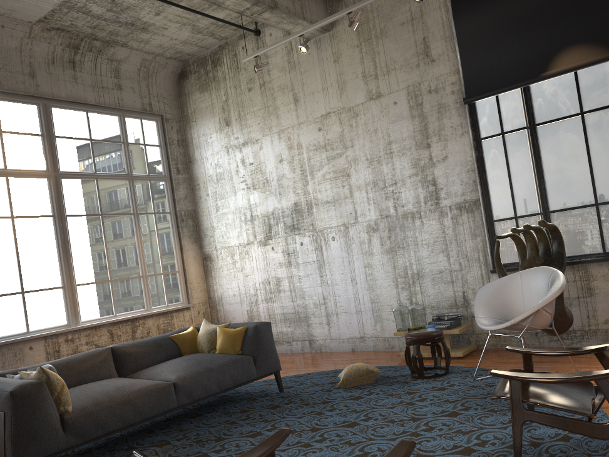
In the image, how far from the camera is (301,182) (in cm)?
859

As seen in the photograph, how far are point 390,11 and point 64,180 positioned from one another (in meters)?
5.26

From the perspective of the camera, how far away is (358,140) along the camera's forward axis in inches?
313

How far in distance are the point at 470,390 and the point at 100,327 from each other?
5.56m

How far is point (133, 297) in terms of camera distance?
29.1 ft

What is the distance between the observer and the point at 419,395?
5.22 meters

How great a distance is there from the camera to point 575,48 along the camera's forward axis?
20.3 feet

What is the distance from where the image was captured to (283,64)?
8.70 m

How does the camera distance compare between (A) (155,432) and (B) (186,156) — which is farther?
(B) (186,156)

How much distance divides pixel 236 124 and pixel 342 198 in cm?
245

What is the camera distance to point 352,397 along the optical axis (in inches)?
217

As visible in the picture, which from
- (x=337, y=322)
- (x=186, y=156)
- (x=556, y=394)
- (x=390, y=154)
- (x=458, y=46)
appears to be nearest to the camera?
(x=556, y=394)

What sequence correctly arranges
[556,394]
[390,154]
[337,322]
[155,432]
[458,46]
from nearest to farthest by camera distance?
[556,394] < [155,432] < [458,46] < [390,154] < [337,322]

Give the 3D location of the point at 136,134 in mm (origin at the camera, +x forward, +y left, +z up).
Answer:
(9417, 2839, 1576)

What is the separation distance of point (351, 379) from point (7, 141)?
568 cm

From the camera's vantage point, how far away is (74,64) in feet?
28.2

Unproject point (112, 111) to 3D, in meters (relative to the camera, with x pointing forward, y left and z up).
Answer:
(9.07, 3.12, 1.90)

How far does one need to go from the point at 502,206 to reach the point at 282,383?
11.4ft

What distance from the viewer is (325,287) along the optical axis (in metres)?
8.41

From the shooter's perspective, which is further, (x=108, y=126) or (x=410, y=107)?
(x=108, y=126)

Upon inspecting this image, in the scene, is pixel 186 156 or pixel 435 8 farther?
pixel 186 156

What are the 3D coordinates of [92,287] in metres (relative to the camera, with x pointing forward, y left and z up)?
(8.32, 3.20, -0.89)

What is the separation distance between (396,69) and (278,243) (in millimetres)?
3204
